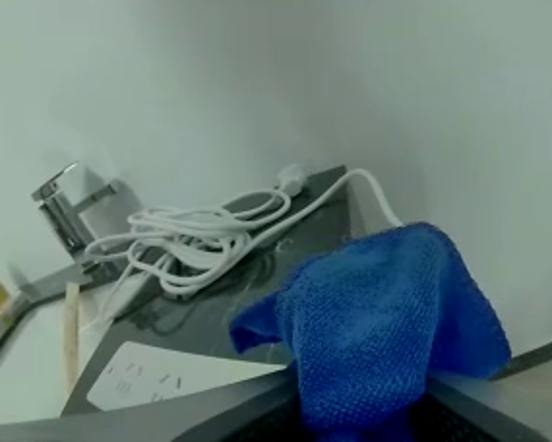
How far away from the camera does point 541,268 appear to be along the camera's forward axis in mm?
489

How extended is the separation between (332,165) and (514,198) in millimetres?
354

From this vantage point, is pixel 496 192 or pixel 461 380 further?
pixel 496 192

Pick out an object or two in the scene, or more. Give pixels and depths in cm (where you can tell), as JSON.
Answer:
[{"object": "blue cloth", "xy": [367, 365], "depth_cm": 7.5}, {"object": "strip", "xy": [167, 377]}]

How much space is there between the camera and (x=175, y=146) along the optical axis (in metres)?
0.50

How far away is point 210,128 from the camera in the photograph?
0.47m

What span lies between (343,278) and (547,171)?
22.29 inches

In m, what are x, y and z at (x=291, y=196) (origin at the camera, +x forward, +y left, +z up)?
(0.400, -0.020, 0.033)

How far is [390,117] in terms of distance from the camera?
41.1 cm

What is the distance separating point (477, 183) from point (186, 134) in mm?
502

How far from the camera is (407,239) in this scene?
0.335 feet

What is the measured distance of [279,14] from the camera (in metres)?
0.38

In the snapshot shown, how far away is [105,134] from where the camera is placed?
0.52 metres

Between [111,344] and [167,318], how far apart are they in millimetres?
81

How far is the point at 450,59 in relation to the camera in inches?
13.86

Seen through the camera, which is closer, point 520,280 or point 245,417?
point 245,417

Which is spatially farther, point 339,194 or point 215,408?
point 339,194

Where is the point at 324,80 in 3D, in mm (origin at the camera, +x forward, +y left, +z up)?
(407, -63, 206)
